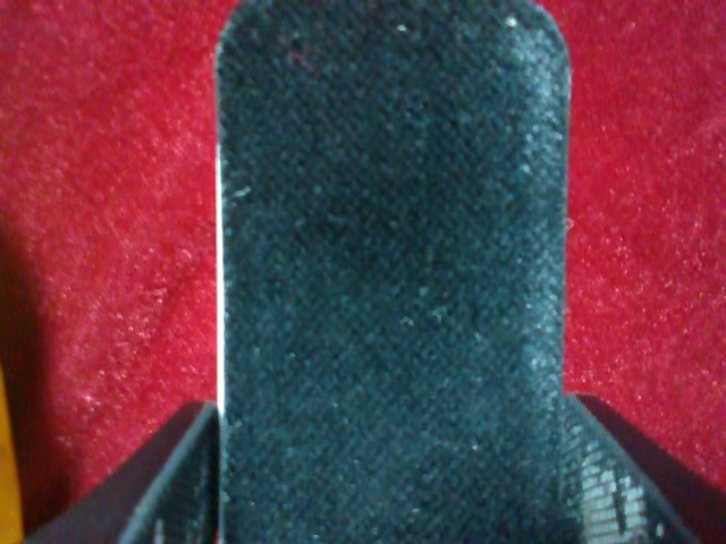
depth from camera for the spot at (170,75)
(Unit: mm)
approximately 131 mm

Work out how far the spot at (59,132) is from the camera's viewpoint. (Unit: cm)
approximately 13.1 cm

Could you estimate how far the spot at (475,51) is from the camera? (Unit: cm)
approximately 9.5 cm

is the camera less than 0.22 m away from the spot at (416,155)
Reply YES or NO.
YES

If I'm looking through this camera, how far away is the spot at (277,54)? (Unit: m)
approximately 0.094 m

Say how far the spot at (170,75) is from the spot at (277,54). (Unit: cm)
approximately 4.5 cm

